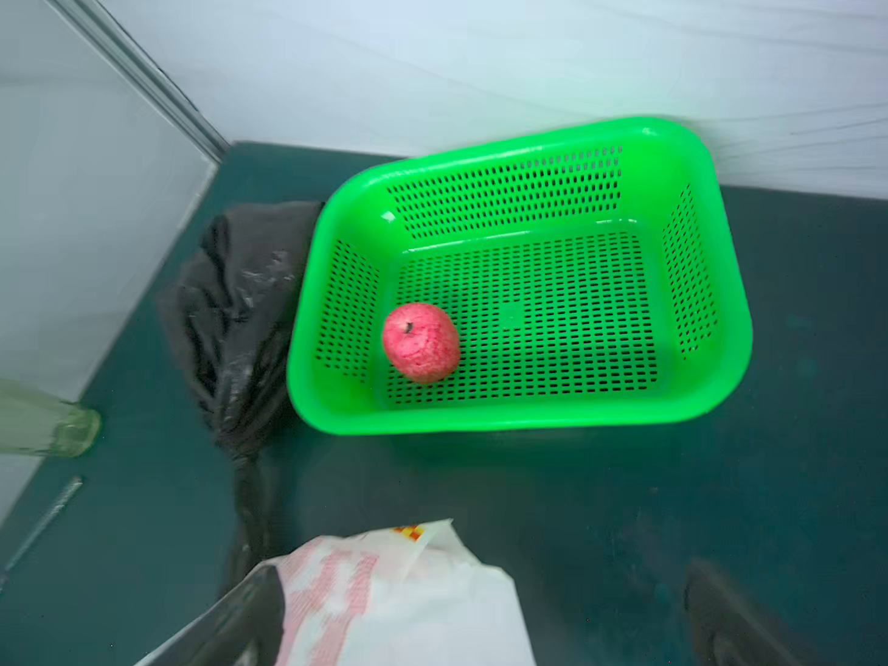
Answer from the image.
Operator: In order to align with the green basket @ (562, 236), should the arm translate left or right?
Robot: From what I can see, right.
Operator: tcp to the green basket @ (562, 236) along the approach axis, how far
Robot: 16.3in or so.
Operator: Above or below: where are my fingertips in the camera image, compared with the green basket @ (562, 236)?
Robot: In the camera image, the fingertips are below the green basket @ (562, 236).
